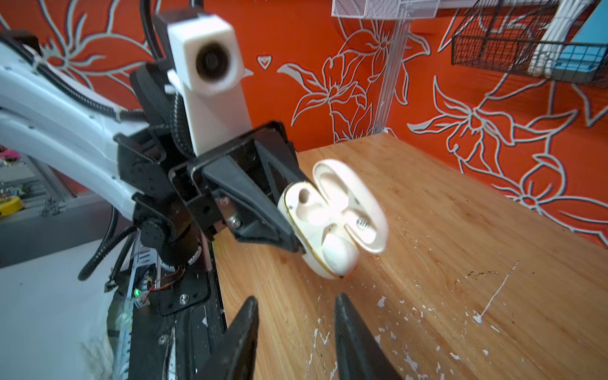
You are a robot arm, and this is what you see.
Taking depth into account, the long scratch at (476, 317) and the lid at (351, 201) are 36.9 cm apart.
The real width of the charging case is roughly 4.2 cm.
From the camera's viewpoint, the farther of the long scratch at (476, 317) and the charging case is the long scratch.
